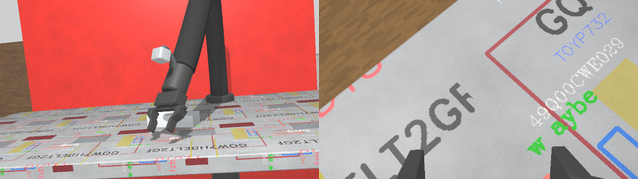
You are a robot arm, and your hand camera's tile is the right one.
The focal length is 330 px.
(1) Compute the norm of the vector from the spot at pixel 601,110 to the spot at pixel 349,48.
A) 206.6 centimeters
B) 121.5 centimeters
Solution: B) 121.5 centimeters
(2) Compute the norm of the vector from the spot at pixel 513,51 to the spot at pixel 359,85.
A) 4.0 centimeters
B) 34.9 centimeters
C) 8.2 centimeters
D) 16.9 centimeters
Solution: C) 8.2 centimeters
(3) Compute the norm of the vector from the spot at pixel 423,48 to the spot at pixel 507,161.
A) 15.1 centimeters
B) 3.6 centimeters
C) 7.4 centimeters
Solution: C) 7.4 centimeters
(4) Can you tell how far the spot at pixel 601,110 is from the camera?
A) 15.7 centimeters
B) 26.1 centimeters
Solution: A) 15.7 centimeters
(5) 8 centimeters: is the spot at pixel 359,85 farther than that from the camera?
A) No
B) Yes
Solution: B) Yes
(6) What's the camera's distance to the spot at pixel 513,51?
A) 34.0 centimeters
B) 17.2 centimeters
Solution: B) 17.2 centimeters
